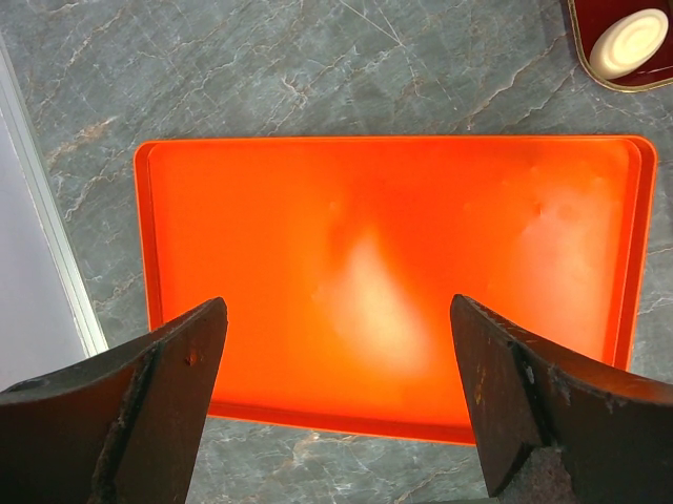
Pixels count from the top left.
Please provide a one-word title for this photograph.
Emptiness
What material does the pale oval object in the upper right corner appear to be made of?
It appears to be made of soap or a smooth, soap-like material.
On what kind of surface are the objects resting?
A grey, marble-patterned surface
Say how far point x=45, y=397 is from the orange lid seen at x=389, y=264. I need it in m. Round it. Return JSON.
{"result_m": 0.23}
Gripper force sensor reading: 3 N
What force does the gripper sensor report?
3 N
